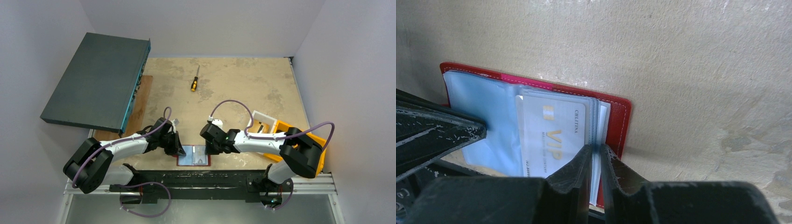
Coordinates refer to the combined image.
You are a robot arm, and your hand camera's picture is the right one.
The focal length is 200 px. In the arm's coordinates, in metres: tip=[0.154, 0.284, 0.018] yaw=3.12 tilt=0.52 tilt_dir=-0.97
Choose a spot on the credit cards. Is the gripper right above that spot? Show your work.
Credit cards: pixel (552, 135)
Going straight down, the gripper lands at: (599, 143)
Error right in the image ≈ -0.035 m
Error up in the image ≈ 0.005 m
Image right, in the arm's axes = (cos(yaw), sin(yaw)) = (cos(3.12), sin(3.12)) = (-1.000, 0.022)
Image up, in the arm's axes = (-sin(yaw), cos(yaw)) = (-0.022, -1.000)
Move = error right · image right + error up · image up = -0.035 · (-1.000, 0.022) + 0.005 · (-0.022, -1.000) = (0.035, -0.006) m
Target = tip + move = (0.154, 0.284) + (0.035, -0.006) = (0.189, 0.278) m
Distance to move = √(0.035² + (-0.006)²) = 0.036 m
Lined up (within 0.02 m)? 0.036 ≥ 0.02, so no
